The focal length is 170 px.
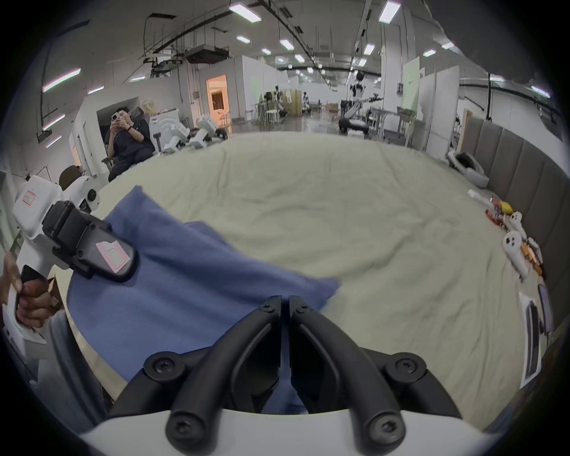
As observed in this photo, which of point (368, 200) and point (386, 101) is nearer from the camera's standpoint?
point (368, 200)

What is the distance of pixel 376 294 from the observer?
0.160m

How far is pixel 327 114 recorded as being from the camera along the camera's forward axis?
5.362 metres

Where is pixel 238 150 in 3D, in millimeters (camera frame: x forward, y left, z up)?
(607, 183, 308)

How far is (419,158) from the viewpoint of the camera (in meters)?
0.580

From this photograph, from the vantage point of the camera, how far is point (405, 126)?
10.203 ft

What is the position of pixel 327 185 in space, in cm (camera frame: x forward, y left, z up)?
(34.5, -9.0, 9.2)

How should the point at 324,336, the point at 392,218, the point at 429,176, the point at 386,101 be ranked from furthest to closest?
the point at 386,101, the point at 429,176, the point at 392,218, the point at 324,336

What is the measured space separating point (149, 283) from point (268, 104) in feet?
21.878

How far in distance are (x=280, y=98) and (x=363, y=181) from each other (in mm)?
7089

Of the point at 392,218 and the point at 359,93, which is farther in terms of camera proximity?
the point at 359,93

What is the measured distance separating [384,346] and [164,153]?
50.12 inches

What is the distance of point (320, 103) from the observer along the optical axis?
516.6 centimetres

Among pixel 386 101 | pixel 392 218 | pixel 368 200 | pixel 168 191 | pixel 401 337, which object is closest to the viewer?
pixel 401 337

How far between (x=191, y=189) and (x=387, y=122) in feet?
17.422

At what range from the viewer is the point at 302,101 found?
17.369ft

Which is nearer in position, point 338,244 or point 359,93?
point 338,244

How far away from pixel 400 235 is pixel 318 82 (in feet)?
23.334

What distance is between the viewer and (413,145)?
2.861 meters

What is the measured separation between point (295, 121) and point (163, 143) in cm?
438.9

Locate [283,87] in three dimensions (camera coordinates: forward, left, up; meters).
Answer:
(5.077, 0.075, 5.495)

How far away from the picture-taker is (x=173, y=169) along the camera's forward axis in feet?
1.688

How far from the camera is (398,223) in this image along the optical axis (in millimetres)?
246
